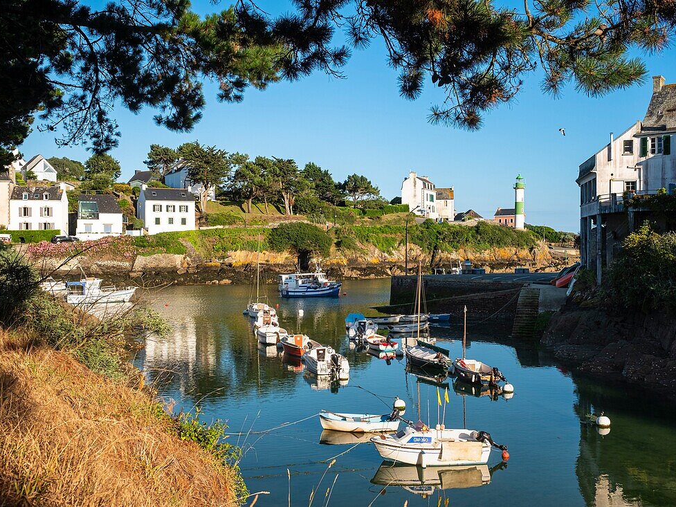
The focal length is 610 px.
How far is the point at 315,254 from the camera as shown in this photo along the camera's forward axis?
79.4 metres

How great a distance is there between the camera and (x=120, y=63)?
1206 cm

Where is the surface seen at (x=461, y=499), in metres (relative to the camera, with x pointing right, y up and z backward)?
(2.97, -5.92, -14.61)

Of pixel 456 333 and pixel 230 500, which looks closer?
pixel 230 500

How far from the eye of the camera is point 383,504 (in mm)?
14251

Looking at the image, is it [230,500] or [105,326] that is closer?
[230,500]

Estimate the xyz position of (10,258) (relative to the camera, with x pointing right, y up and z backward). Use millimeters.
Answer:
(-8879, -133, -16422)

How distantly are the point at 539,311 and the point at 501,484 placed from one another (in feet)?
77.9

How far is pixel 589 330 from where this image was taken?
30412 millimetres

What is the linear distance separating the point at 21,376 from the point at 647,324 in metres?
25.6

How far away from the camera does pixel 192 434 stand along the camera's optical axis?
10.8 m

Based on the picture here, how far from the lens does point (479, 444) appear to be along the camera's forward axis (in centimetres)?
1616

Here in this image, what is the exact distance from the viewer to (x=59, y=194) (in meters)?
71.1

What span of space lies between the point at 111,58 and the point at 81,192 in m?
72.5

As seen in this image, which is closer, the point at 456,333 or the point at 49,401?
the point at 49,401

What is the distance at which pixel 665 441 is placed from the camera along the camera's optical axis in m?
17.9

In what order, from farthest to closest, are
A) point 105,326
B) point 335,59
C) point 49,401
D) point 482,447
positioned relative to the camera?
point 482,447 → point 105,326 → point 335,59 → point 49,401

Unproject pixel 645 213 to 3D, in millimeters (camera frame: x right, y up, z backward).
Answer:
(15490, 2020, -30573)

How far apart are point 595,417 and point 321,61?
51.6 ft

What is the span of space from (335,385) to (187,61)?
1647 centimetres

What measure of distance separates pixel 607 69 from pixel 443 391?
1738 centimetres

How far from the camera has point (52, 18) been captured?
35.4ft

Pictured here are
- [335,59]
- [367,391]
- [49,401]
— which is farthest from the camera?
[367,391]
